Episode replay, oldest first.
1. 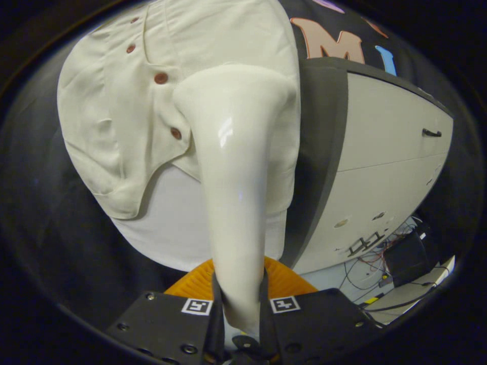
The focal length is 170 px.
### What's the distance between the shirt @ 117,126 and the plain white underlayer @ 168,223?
17.9 cm

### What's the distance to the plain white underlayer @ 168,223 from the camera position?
23.5 cm

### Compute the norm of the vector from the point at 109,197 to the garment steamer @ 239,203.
24.7 cm

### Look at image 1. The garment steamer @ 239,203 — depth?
10.2 cm

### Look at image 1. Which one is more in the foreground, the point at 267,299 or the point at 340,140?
the point at 267,299

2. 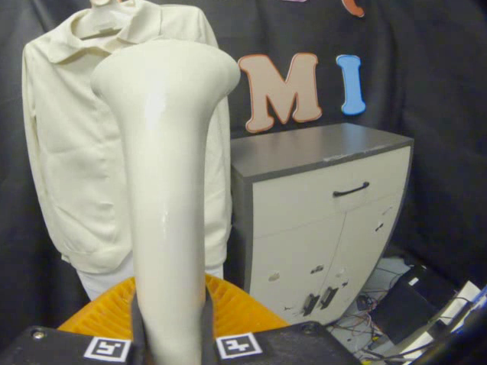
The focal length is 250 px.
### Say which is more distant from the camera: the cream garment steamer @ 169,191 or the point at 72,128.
the point at 72,128

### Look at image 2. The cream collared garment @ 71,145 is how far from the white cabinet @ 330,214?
58.2 cm

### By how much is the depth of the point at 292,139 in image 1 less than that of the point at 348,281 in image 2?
57.7 cm

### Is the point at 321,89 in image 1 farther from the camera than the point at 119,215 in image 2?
no

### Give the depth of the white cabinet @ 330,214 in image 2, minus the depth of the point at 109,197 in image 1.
36.1 cm

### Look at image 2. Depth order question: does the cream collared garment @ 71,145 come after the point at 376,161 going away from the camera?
no

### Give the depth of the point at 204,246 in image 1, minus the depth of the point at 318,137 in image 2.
-44.4 cm

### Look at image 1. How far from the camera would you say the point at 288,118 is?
15.2 cm

